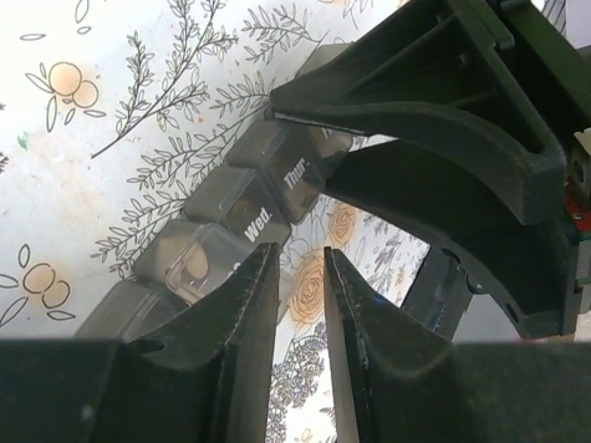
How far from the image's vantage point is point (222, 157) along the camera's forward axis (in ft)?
0.653

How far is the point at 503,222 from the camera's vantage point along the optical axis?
0.594 feet

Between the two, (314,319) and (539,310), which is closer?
(539,310)

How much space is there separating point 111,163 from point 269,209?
0.061 metres

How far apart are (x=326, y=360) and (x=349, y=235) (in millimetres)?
75

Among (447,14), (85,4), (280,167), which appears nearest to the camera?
(85,4)

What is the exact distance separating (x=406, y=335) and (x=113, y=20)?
0.436 feet

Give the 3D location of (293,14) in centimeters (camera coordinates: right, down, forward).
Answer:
(-0.1, -9.4, 21.6)

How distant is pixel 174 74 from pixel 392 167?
0.327 ft

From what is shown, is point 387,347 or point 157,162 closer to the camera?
point 387,347

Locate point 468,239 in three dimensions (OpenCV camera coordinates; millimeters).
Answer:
(64, 7, 181)

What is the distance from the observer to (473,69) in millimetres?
155

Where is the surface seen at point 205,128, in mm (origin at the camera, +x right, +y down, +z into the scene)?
(-35, -36, 190)

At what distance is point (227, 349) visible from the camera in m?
0.074

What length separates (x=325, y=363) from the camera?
0.957 ft

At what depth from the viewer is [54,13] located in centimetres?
13.8

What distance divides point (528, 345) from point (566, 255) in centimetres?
12.1

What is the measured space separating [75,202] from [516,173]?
0.422 feet

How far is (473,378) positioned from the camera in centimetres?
3.2

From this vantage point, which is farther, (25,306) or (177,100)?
(177,100)

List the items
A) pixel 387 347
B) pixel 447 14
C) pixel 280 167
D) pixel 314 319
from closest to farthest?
pixel 387 347, pixel 447 14, pixel 280 167, pixel 314 319

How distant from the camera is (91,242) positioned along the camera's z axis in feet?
0.529

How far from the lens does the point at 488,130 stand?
12.3 cm
